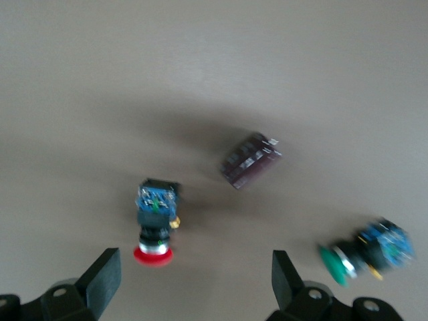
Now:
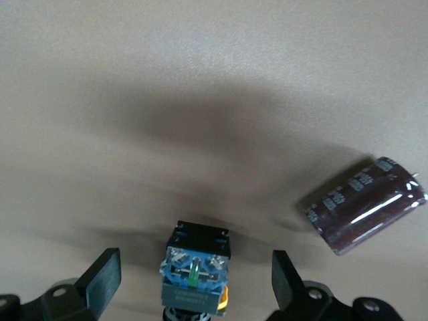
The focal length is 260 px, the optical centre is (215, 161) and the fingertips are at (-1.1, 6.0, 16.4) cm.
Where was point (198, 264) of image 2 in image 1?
[158, 198]
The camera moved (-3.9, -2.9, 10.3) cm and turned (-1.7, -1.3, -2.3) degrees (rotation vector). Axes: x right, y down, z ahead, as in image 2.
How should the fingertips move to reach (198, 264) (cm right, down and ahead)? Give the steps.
In image 1: (158, 198)
Lens distortion: small
Without the rotation = (158, 198) rotated by (1.7, 1.3, 2.3) degrees = (163, 188)
Disparity in y = 188 - 264 = -76 px
Pixels from centre = 188 - 161 = 27 px
Depth = (focal length * move down - pixels from centre * move ahead) / disparity = (260 * (-2.9) - 27 * 10.3) / (-76) = (-754 - 278.1) / (-76) = -1032.1 / (-76) = 13.6 cm
Right of the camera = (x - centre x) * depth / focal length = (198 - 215) * 13.6 / 260 = -0.9 cm
Down from the camera = (y - centre y) * depth / focal length = (264 - 161) * 13.6 / 260 = 5.4 cm
Offset = (right, down, depth) - fingertips = (-0.9, 5.4, 13.6) - (-1.1, 6.0, 16.4) = (0.2, -0.6, -2.8) cm
Between the fingers? maybe
